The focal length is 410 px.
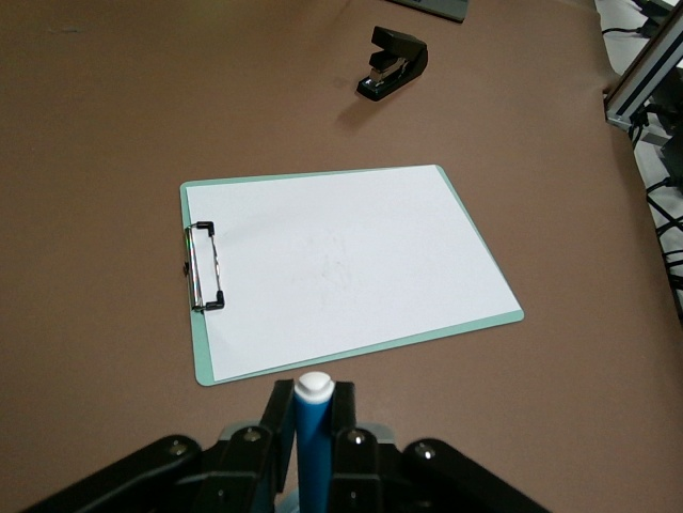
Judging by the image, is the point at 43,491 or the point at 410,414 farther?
the point at 410,414

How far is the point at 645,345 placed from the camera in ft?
1.357

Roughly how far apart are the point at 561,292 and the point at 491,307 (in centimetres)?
9.2

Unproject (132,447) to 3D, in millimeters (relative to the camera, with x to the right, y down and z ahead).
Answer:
(-147, 131, 284)

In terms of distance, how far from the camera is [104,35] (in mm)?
564

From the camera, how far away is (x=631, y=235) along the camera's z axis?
20.11 inches

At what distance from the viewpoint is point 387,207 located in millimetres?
461

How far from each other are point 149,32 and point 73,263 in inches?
15.87

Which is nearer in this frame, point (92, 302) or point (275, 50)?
point (92, 302)

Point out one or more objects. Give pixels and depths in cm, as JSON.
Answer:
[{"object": "blue marker", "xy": [316, 449], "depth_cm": 15.1}]

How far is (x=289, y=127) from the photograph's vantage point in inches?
20.33

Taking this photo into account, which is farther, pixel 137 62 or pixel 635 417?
pixel 137 62

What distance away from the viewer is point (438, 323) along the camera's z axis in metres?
0.384

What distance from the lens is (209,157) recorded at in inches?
18.17

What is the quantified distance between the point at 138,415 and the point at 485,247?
0.363 meters

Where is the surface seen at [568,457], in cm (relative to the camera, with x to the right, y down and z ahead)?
(18.2, 16.2, 33.2)

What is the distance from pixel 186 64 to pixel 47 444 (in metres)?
0.480

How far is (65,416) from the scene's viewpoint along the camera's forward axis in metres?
0.288
